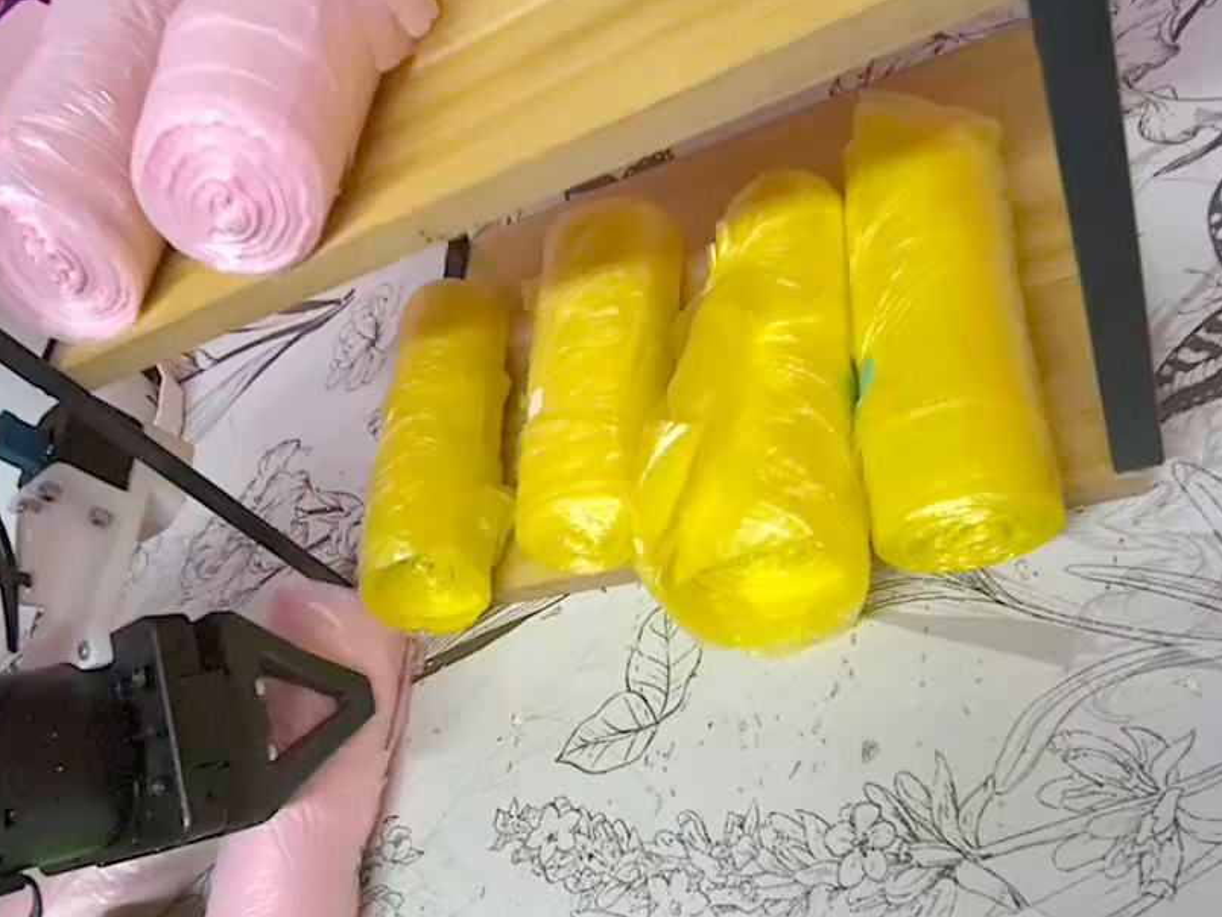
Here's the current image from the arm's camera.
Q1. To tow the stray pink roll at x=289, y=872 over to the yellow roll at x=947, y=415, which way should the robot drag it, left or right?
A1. right

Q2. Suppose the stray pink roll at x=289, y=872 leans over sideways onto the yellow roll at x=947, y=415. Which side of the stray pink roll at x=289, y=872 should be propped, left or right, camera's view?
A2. right

